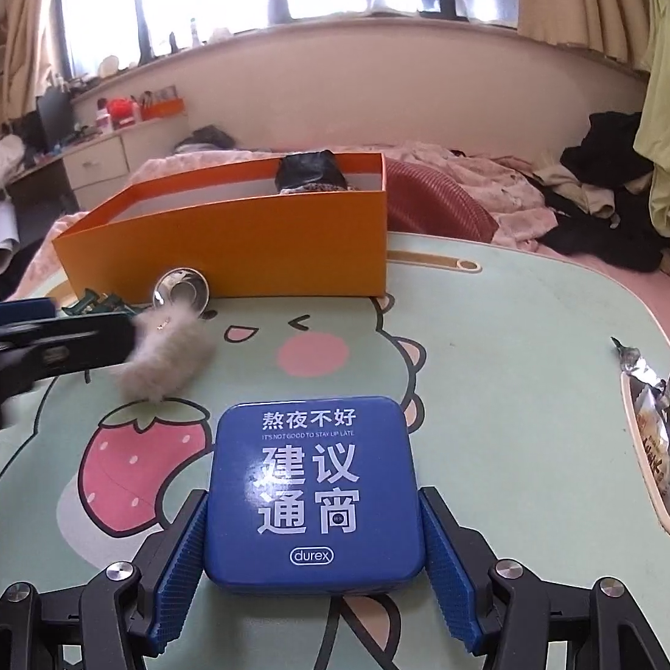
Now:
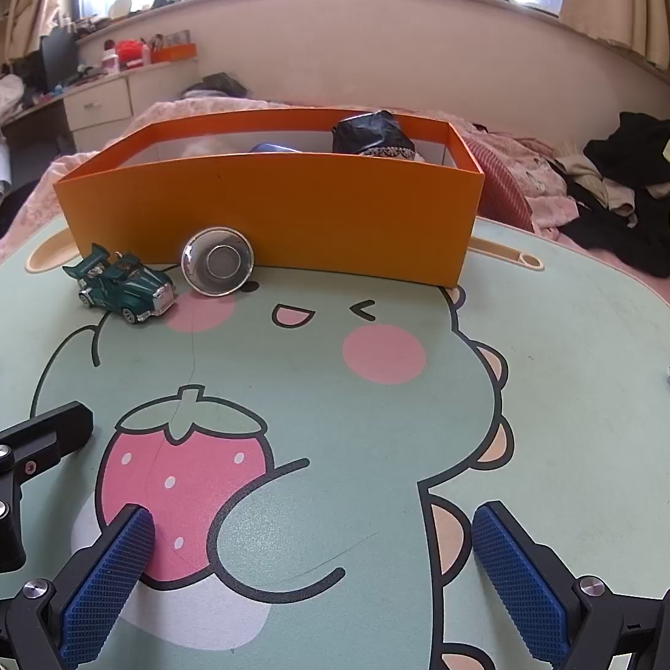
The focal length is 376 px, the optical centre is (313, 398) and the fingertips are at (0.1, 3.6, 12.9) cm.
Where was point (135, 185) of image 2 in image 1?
[119, 237]
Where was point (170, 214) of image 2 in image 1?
[146, 260]
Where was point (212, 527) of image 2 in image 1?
[160, 489]
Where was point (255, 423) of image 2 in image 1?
[201, 413]
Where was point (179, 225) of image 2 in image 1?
[153, 268]
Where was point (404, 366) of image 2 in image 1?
[328, 362]
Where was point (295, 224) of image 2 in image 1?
[241, 258]
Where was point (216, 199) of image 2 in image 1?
[180, 244]
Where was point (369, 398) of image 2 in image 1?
[295, 388]
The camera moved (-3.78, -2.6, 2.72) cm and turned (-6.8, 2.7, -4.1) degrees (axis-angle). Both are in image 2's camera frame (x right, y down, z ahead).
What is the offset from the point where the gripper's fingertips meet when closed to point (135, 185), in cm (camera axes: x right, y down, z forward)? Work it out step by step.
Same point in image 1: (119, 237)
Lens distortion: too large to triangulate
Depth by eye ≈ 15.8 cm
Right of the camera ≈ -9.4 cm
Down from the camera ≈ -11.2 cm
From the fingertips = (right, down, depth) - fingertips = (-9.4, -11.2, 15.8) - (0.1, 3.6, 12.9) = (-9.5, -14.8, 2.9) cm
Between the fingers? no
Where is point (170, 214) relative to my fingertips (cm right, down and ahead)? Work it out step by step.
Same point in image 1: (146, 260)
Lens distortion: too large to triangulate
Depth by eye ≈ 17.3 cm
Right of the camera ≈ -7.7 cm
Down from the camera ≈ -9.9 cm
From the fingertips = (right, down, depth) - fingertips = (-7.7, -9.9, 17.3) - (0.1, 3.6, 12.9) = (-7.8, -13.5, 4.4) cm
Between the fingers? no
